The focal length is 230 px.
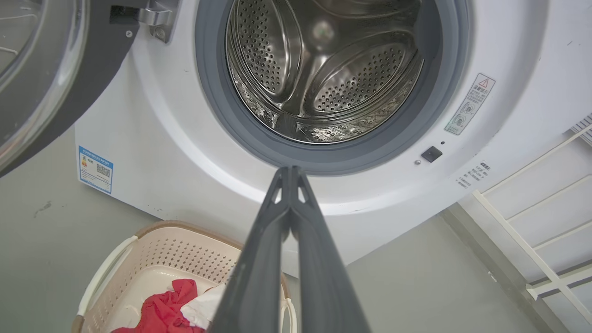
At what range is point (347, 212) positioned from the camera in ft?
1.38

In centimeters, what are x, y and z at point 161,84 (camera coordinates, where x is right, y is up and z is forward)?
(-19.7, 11.4, 33.7)

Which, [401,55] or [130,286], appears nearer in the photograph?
[130,286]

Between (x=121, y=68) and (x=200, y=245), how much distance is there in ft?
1.09

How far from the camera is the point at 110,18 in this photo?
217mm

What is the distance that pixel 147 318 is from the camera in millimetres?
383

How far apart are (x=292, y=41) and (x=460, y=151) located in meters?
0.51

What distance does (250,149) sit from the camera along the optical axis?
386 millimetres

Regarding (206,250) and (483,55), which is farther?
(206,250)

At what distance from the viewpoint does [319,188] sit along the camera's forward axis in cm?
42.3

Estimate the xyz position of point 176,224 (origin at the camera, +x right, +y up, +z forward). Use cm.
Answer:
(-21.4, -11.6, 41.5)

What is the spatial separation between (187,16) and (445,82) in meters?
0.33

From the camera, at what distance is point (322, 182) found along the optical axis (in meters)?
0.41

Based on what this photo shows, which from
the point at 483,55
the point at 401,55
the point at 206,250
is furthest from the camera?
the point at 401,55

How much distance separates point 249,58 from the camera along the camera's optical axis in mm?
685

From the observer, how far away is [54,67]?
0.14 metres

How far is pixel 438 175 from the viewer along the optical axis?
1.174 ft

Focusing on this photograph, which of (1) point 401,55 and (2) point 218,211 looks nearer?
(2) point 218,211

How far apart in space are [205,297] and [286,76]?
0.60 m

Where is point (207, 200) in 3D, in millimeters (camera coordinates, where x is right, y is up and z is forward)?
(-170, -80, 452)

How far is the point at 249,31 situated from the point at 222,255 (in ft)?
1.94

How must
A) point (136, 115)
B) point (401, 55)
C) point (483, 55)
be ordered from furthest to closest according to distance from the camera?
point (401, 55) > point (136, 115) > point (483, 55)

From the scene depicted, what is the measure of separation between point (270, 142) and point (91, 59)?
10.06 inches
